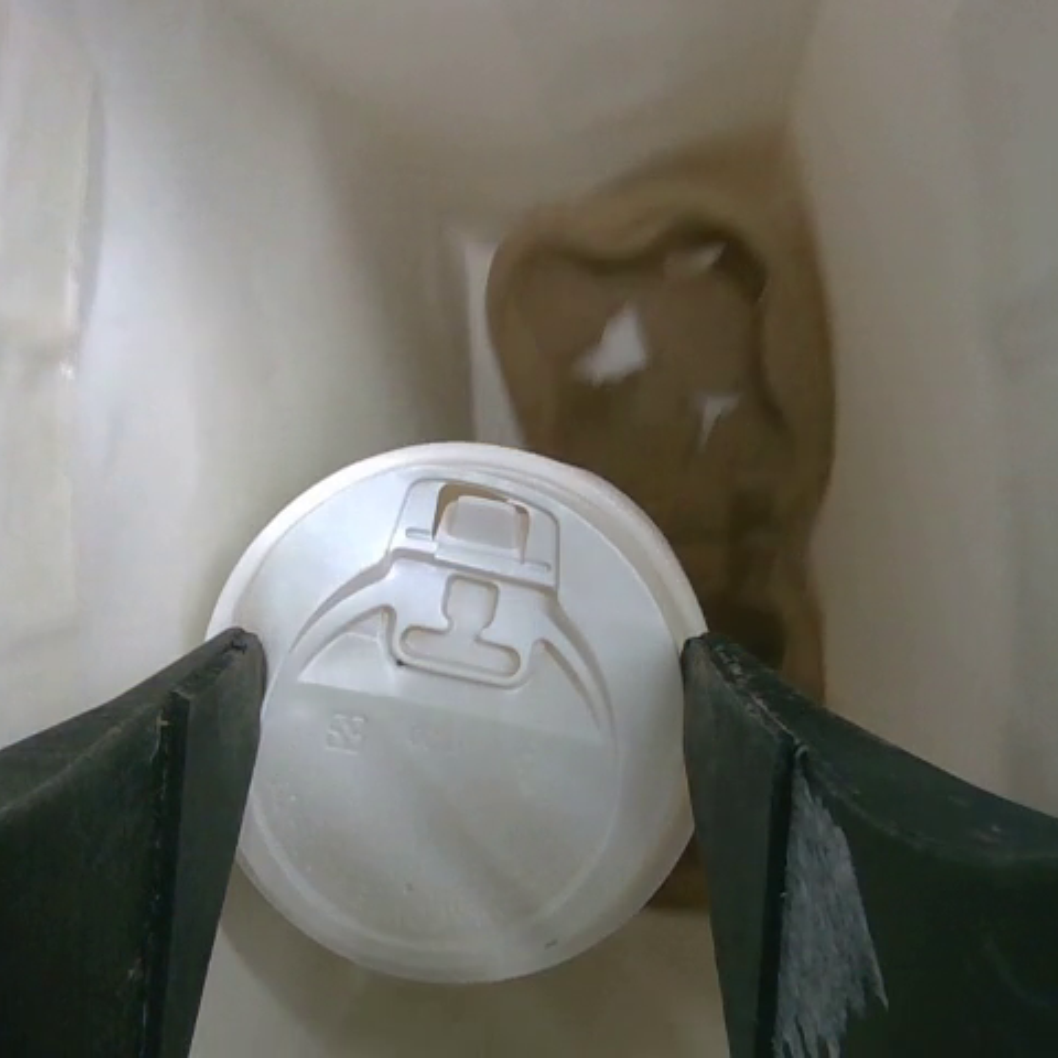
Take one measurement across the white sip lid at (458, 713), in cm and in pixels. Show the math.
Physical size ≈ 8.4 cm
Endpoints: (458, 444), (458, 981)
Size in the image = 981 − 444 = 537 px
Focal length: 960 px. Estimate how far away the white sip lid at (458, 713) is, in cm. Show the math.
Depth = focal length × physical size / size in the image = 960 × 8.4 / 537 = 15.0 cm
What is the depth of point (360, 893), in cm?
15.0
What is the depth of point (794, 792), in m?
0.090
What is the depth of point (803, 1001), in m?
0.087
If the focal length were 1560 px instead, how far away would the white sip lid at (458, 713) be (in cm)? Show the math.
Depth = focal length × physical size / size in the image = 1560 × 8.4 / 537 = 24.4 cm
